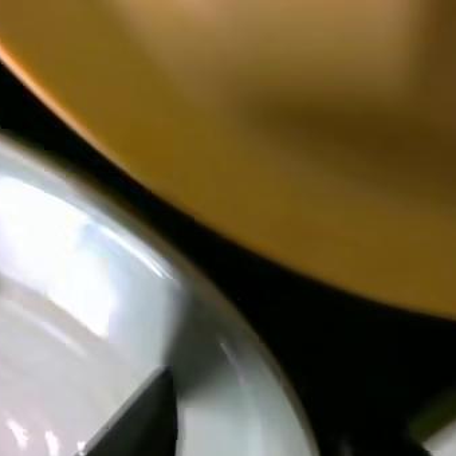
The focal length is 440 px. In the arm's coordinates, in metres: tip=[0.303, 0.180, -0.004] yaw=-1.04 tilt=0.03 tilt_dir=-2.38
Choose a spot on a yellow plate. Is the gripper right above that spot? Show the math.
Yellow plate: pixel (412, 141)
Going straight down, the gripper lands at: (232, 399)
Error right in the image ≈ 0.027 m
Error up in the image ≈ 0.057 m
Image right, in the arm's axes = (cos(yaw), sin(yaw)) = (cos(-1.04), sin(-1.04)) = (0.506, -0.862)
Image up, in the arm's axes = (-sin(yaw), cos(yaw)) = (0.862, 0.506)
Move = error right * image right + error up * image up = 0.027 * (0.506, -0.862) + 0.057 * (0.862, 0.506) = (0.063, 0.006) m
Target = tip + move = (0.303, 0.180) + (0.063, 0.006) = (0.366, 0.186) m
Length of the move = sqrt(0.063^2 + 0.006^2) = 0.063 m
Lined up (within 0.02 m)? 0.063 >= 0.02, so no
